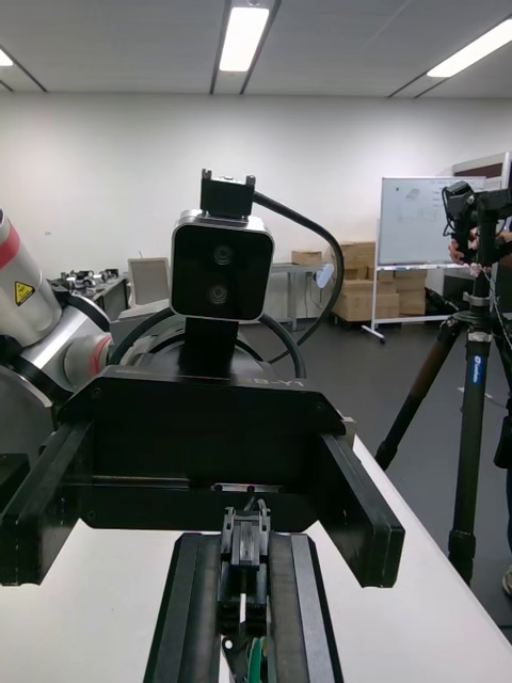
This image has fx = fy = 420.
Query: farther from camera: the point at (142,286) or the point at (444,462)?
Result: the point at (142,286)
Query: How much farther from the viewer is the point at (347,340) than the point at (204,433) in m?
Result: 4.29m
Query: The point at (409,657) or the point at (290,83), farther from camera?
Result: the point at (290,83)
